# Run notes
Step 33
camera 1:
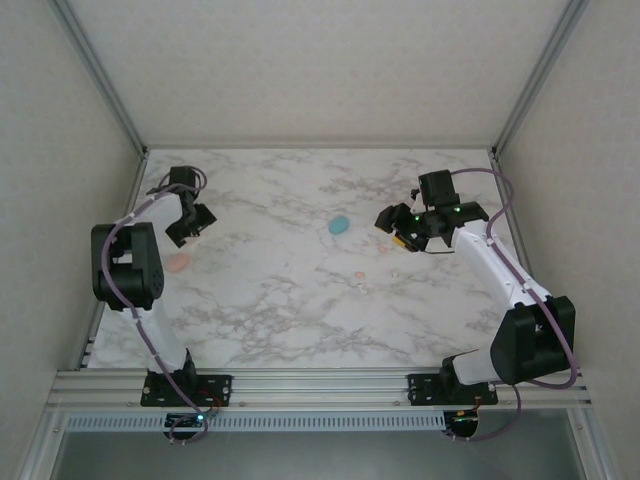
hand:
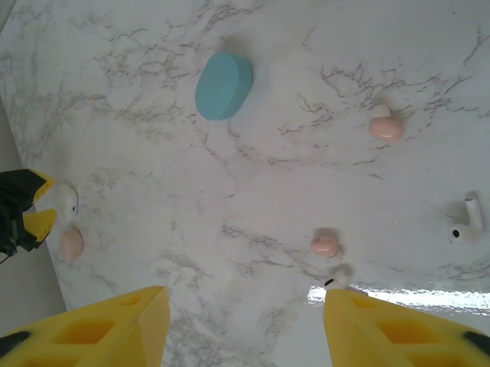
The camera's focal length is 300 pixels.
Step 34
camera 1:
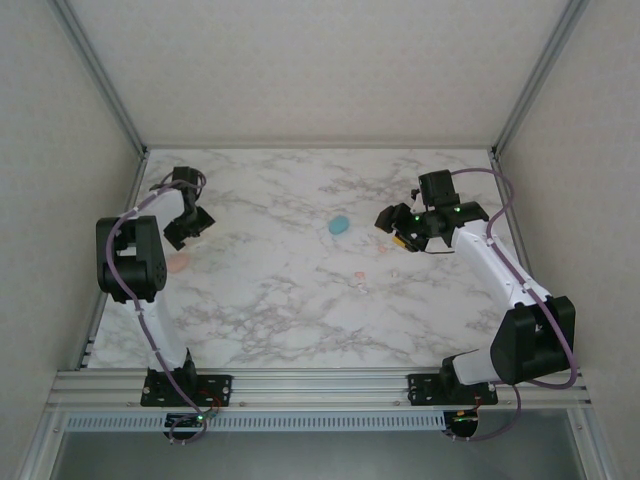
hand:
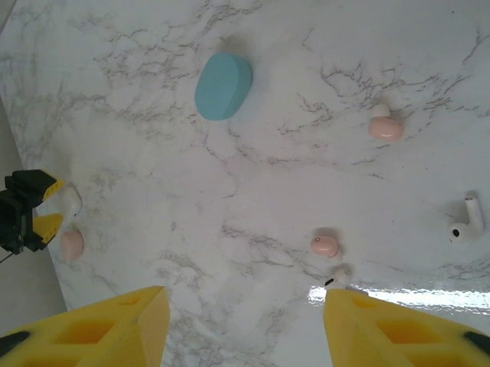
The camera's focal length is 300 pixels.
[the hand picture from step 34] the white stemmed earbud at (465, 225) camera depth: 7.1 inches
